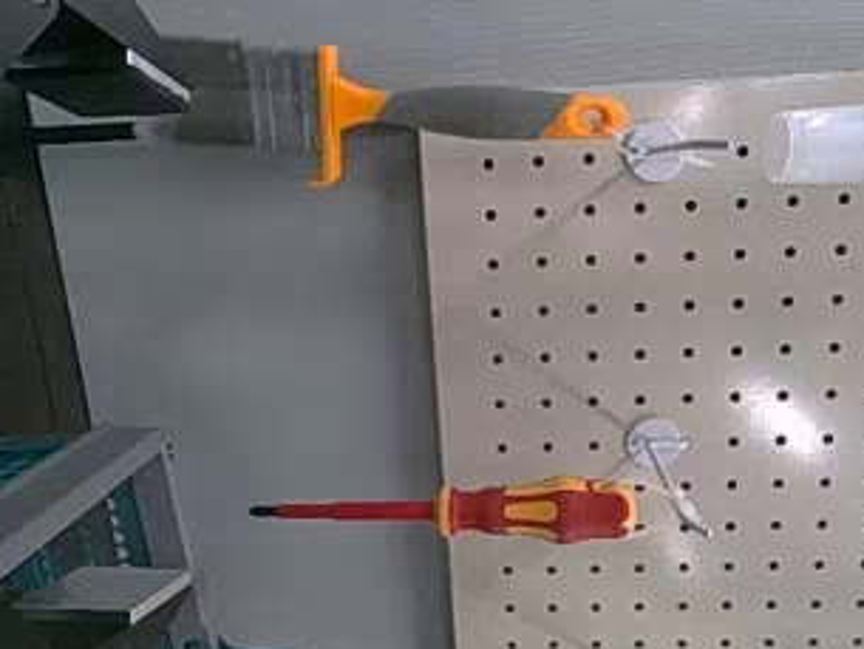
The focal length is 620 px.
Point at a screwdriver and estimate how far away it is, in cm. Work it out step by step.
Location: (565, 508)
Edges: (250, 510), (635, 510)
Apparent size = 635 - 250 = 385 px
Real size ≈ 19.9 cm
Distance = focal length · real size / apparent size = 620 · 19.9 / 385 = 32.0 cm
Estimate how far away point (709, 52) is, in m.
0.36
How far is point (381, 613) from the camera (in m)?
0.46
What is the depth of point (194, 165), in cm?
39.3
